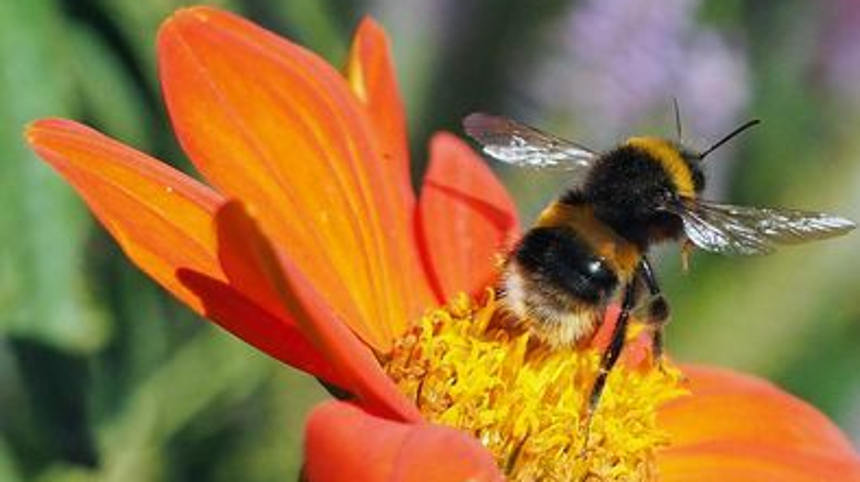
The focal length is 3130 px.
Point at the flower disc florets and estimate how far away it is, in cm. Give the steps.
Pixel: (535, 400)
Endpoints: (398, 341), (653, 452)
Size in the image = sqrt((653 - 398)^2 + (452 - 341)^2) = 278 px
True size ≈ 1.9 cm
Distance from the camera = focal length * true size / size in the image = 3130 * 1.9 / 278 = 21.4 cm
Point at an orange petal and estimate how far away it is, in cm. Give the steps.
Pixel: (295, 164)
Endpoints: (182, 11), (413, 317)
Size in the image = sqrt((413 - 182)^2 + (317 - 11)^2) = 383 px
True size ≈ 2.6 cm
Distance from the camera = focal length * true size / size in the image = 3130 * 2.6 / 383 = 21.2 cm
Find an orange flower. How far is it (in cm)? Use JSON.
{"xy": [492, 393], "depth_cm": 20.9}
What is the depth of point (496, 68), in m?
0.288
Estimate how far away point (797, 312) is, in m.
0.312
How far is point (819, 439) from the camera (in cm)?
22.5
